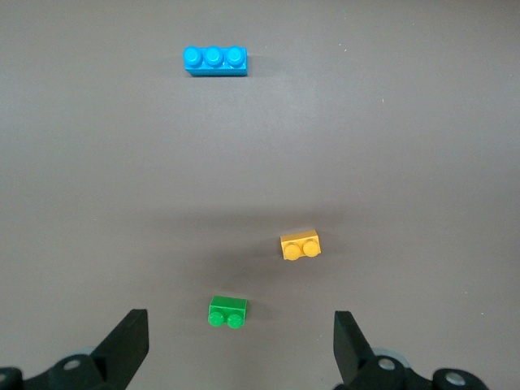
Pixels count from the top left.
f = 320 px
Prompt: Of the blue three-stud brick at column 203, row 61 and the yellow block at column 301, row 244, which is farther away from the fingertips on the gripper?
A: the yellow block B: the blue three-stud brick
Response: B

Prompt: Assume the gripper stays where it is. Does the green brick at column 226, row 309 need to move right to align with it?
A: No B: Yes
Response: B

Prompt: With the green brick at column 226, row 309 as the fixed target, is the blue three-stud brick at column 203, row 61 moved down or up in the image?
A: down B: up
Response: A

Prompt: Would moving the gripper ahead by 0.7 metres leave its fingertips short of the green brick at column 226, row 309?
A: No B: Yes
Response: A

